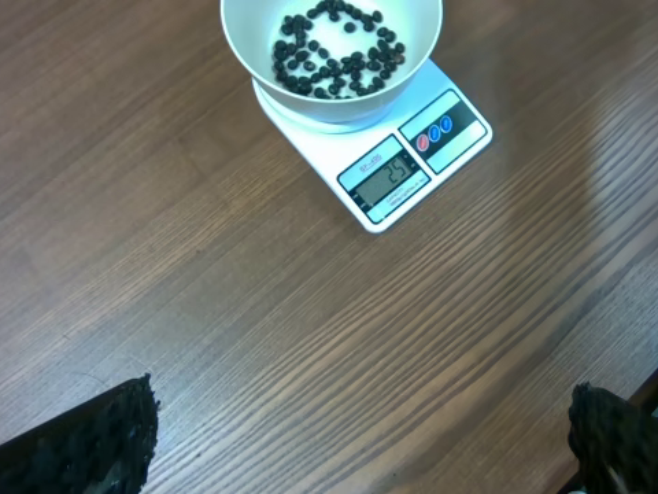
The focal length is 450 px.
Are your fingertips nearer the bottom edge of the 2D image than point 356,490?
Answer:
No.
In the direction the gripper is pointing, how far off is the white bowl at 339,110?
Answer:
11 inches.
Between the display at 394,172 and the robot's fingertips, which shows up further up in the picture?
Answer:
In the picture, the display at 394,172 appears further up.
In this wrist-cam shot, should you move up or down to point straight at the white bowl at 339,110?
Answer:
Up.
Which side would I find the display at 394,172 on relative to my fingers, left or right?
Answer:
Right.
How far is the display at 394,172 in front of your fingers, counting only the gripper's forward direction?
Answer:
12 inches.
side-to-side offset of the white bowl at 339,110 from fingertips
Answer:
1 inch left.
